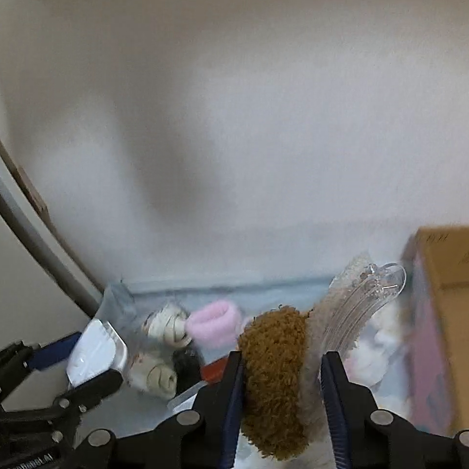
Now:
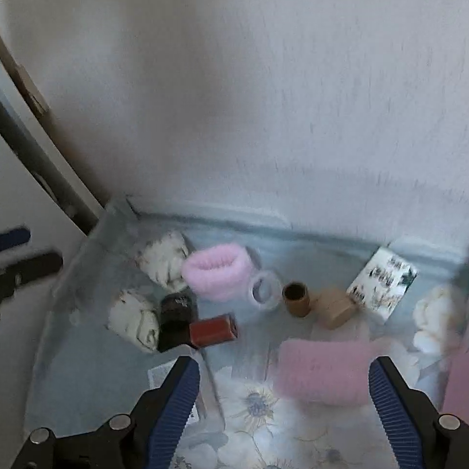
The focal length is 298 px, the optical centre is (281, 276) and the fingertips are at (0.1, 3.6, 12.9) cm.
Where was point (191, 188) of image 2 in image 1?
[177, 264]
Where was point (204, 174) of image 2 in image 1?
[187, 250]
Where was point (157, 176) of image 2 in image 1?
[147, 257]
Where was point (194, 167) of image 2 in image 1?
[178, 245]
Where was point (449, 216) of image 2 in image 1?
[377, 239]
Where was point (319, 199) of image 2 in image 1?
[281, 253]
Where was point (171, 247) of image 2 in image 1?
[172, 313]
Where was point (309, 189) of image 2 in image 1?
[270, 247]
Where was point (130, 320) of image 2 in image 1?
[150, 374]
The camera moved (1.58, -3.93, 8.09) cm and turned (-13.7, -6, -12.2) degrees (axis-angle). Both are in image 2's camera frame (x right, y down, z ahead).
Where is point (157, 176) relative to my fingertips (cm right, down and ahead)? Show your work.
Match in image 1: (147, 257)
Lens distortion: too large to triangulate
Depth by eye ≈ 30.1 cm
Right of the camera ≈ -13.9 cm
Down from the camera ≈ -11.2 cm
Offset = (right, down, depth) − fingertips = (-13.9, -11.2, 30.1) − (0.1, 3.6, 12.9) = (-14.0, -14.8, 17.2) cm
Between the fingers? no
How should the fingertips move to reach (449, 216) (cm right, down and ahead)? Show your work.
Match in image 1: (377, 239)
Lens distortion: too large to triangulate
Depth by eye ≈ 22.3 cm
Right of the camera ≈ 14.4 cm
Down from the camera ≈ -5.1 cm
Offset = (right, down, depth) − fingertips = (14.4, -5.1, 22.3) − (0.1, 3.6, 12.9) = (14.3, -8.7, 9.4) cm
Between the fingers? no
